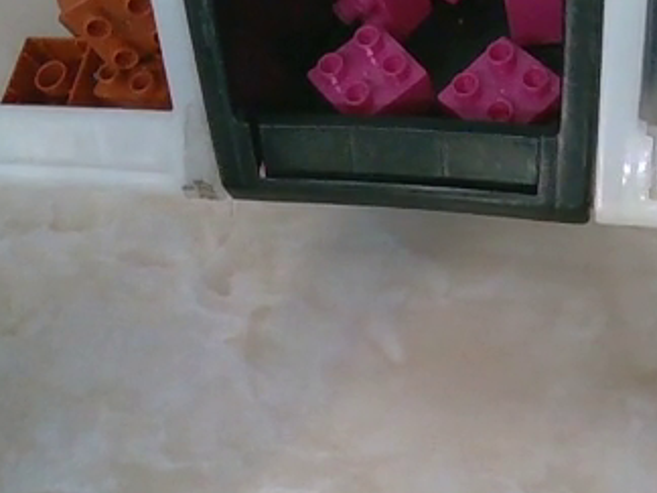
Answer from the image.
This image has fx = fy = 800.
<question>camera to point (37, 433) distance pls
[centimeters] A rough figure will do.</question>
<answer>Its depth is about 30 centimeters.</answer>
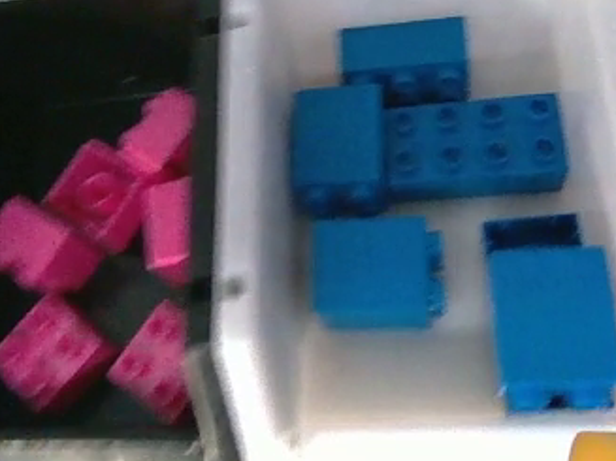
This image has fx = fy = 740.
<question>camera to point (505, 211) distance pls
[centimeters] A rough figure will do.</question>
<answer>Its depth is about 28 centimeters.</answer>
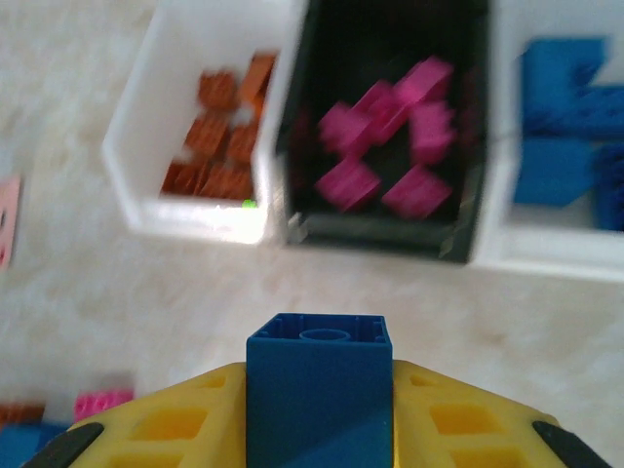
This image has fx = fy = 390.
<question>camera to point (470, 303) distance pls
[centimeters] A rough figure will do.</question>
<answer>Its depth is about 25 centimeters.</answer>
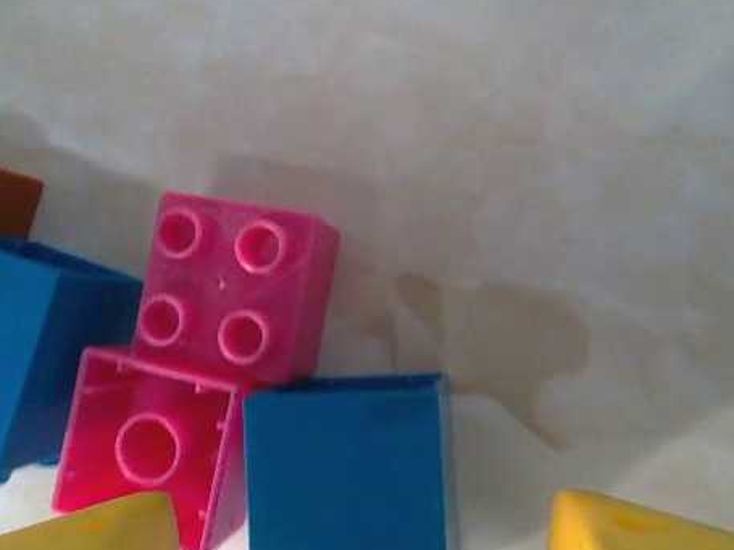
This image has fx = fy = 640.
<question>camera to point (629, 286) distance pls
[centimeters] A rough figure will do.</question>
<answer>Its depth is about 12 centimeters.</answer>
